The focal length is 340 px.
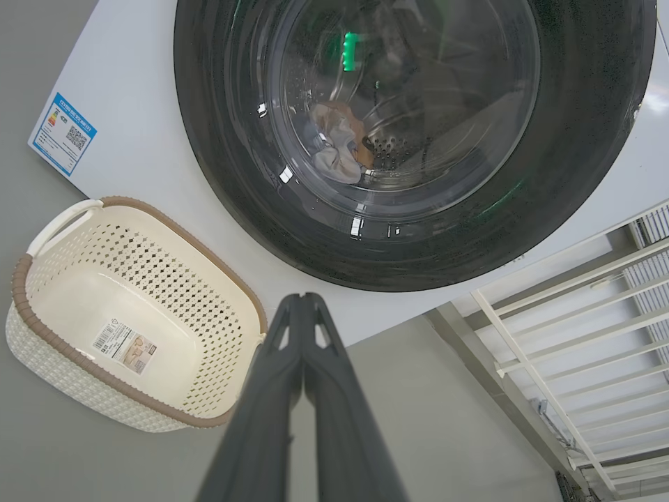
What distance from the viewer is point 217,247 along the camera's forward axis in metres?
0.518

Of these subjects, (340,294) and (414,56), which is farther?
(340,294)

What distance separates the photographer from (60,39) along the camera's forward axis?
2.009ft

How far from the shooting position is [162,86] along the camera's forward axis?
38.5 centimetres

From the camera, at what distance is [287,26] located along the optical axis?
1.173 feet

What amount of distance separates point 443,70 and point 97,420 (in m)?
0.584

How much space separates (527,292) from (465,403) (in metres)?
0.606

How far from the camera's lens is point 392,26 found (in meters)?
0.381

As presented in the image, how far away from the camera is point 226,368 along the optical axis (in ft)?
1.575

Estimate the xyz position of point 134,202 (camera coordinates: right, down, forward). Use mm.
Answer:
(-261, -63, 423)

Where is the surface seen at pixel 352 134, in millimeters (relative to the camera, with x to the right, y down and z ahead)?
(25, -169, 494)

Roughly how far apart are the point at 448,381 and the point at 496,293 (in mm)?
498

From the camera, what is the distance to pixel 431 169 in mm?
457

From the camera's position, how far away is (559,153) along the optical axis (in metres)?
0.358

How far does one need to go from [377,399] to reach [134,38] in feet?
2.958

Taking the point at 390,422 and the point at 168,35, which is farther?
the point at 390,422

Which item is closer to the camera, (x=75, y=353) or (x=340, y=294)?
(x=75, y=353)

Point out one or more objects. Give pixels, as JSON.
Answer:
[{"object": "white barred rack", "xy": [620, 334]}]
